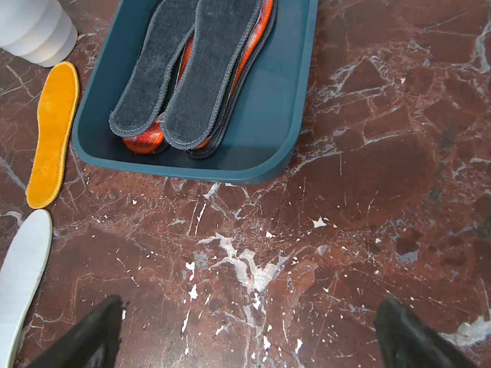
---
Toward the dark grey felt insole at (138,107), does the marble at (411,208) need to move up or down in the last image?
up
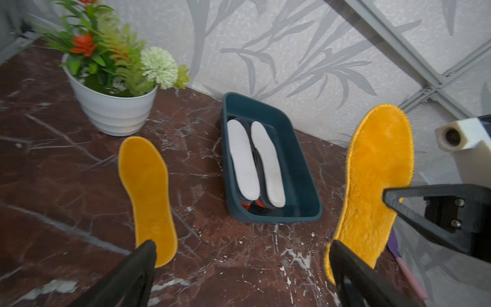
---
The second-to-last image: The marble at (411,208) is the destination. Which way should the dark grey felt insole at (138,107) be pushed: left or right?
right
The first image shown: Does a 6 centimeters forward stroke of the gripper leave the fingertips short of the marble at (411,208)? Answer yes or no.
yes
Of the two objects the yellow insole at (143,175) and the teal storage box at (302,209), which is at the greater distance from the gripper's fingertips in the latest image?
the teal storage box
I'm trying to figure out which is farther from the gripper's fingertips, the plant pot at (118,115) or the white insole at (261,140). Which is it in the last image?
the white insole
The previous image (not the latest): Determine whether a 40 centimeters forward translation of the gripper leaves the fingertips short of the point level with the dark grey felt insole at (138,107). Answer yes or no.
no
